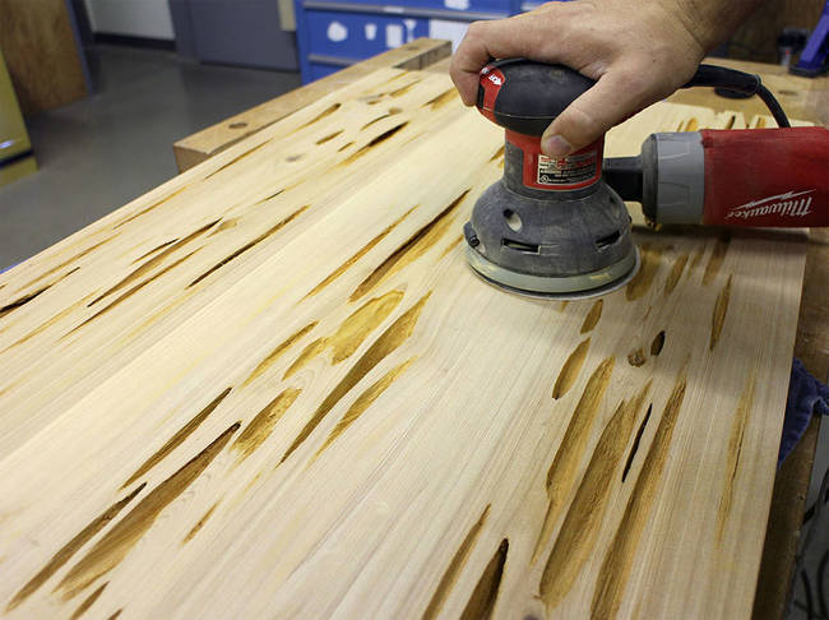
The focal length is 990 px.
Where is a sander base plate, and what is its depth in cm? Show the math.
Position in the image: (556, 283)
Endpoints: (476, 274), (630, 280)
Apparent size = sqrt((630 - 476)**2 + (280 - 274)**2) = 154 px
Real size ~ 11.3 cm
Depth = focal length * real size / apparent size = 990 * 11.3 / 154 = 72.6 cm
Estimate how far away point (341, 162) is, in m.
0.918
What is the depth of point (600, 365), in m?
0.661
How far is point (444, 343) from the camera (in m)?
0.674
